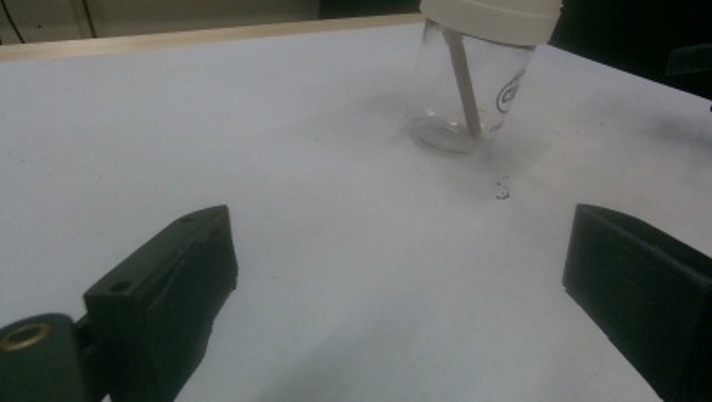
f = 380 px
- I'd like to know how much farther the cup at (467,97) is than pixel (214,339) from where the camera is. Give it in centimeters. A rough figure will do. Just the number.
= 9
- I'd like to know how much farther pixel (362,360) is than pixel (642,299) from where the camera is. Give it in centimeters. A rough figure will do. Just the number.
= 7
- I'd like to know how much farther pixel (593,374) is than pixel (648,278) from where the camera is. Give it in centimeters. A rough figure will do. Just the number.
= 8
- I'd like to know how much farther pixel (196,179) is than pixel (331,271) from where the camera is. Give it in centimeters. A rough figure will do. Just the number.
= 4
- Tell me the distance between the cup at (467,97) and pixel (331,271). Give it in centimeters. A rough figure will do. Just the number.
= 14
